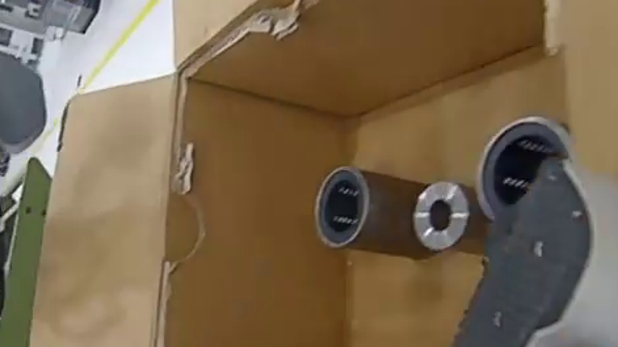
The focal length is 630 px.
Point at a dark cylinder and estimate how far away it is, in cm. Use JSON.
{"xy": [364, 210], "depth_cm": 37.9}
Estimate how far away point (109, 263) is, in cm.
46.2
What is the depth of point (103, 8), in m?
3.972
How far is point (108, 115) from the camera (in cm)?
49.6
